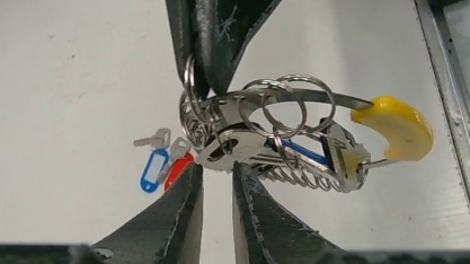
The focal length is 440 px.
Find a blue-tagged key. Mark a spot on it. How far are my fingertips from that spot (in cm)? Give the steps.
Where the fingertips would meet: at (219, 172), depth ≈ 14.9 cm
Blue-tagged key: at (157, 161), depth ≈ 47.5 cm
Forward = object depth - fingertip depth = 47.5 - 14.9 = 32.6 cm
Right of the fingertips ≈ -6.6 cm
Down from the fingertips ≈ 2.9 cm
Distance = √(forward² + right² + down²) = √(32.6² + (-6.6)² + 2.9²) = 33.4 cm
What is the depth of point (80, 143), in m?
0.559
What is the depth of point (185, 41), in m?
0.134
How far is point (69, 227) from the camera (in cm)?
52.0
